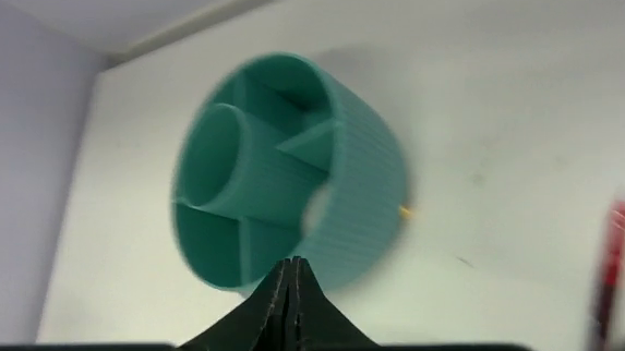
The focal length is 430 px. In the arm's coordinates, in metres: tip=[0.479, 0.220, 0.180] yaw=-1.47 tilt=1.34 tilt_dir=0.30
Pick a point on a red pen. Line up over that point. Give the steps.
Red pen: pixel (622, 210)
Going straight down, the gripper lands at: (460, 315)
Error right in the image ≈ 0.089 m
Error up in the image ≈ 0.040 m
Image right, in the arm's axes = (cos(yaw), sin(yaw)) = (cos(-1.47), sin(-1.47)) = (0.101, -0.995)
Image up, in the arm's axes = (-sin(yaw), cos(yaw)) = (0.995, 0.101)
Move = error right * image right + error up * image up = 0.089 * (0.101, -0.995) + 0.040 * (0.995, 0.101) = (0.049, -0.085) m
Target = tip + move = (0.479, 0.220) + (0.049, -0.085) = (0.528, 0.135) m
Length of the move = sqrt(0.049^2 + (-0.085)^2) = 0.098 m
Lined up already (within 0.02 m)? 0.098 >= 0.02, so no
